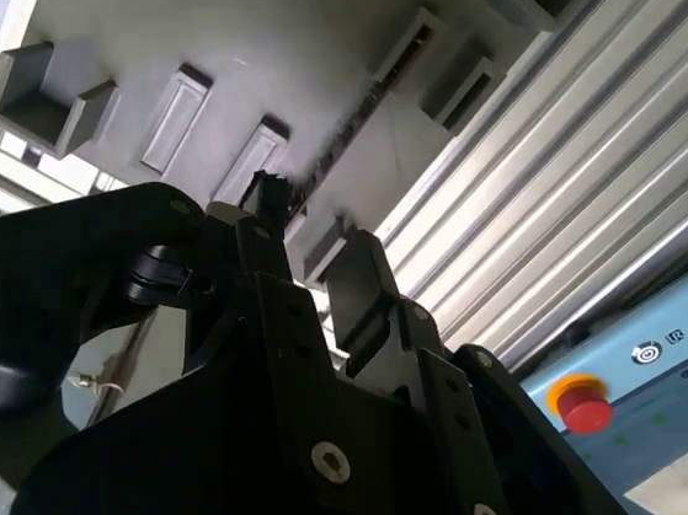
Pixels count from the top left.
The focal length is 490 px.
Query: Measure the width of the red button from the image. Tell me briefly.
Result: Edge to edge, the red button spans 2.8 cm.
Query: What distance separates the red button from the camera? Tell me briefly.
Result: The red button has a depth from the camera of 29.3 cm.
